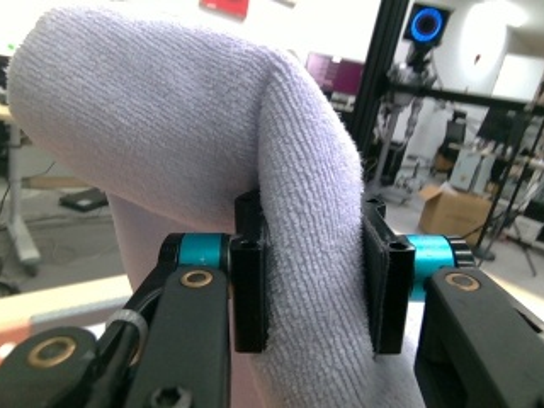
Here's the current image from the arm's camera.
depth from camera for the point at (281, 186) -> 0.3 ft.
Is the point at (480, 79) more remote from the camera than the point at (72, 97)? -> Yes.
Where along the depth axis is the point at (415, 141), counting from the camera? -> 14.8 ft.
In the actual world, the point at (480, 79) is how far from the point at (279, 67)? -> 17.3 ft.
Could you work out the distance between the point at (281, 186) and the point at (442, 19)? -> 4.7 ft.
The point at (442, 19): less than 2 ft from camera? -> No.
